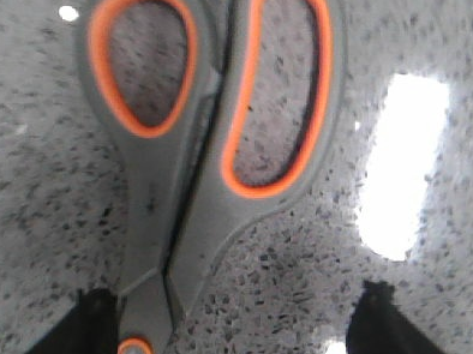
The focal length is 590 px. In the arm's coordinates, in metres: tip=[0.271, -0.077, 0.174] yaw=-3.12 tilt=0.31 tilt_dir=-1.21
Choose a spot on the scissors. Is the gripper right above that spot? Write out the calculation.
Scissors: at (185, 222)
Where the gripper would land: (251, 261)
Error right in the picture ≈ -0.019 m
Error up in the picture ≈ 0.013 m
Picture right, in the arm's axes = (cos(yaw), sin(yaw)) = (cos(-3.12), sin(-3.12)) = (-1.000, -0.022)
Picture up, in the arm's axes = (-sin(yaw), cos(yaw)) = (0.022, -1.000)
Move = error right · picture right + error up · picture up = -0.019 · (-1.000, -0.022) + 0.013 · (0.022, -1.000) = (0.019, -0.013) m
New position = tip + move = (0.271, -0.077) + (0.019, -0.013) = (0.290, -0.090) m
Length of the move = √(0.019² + (-0.013)²) = 0.023 m
Lined up (within 0.02 m)? 0.023 ≥ 0.02, so no
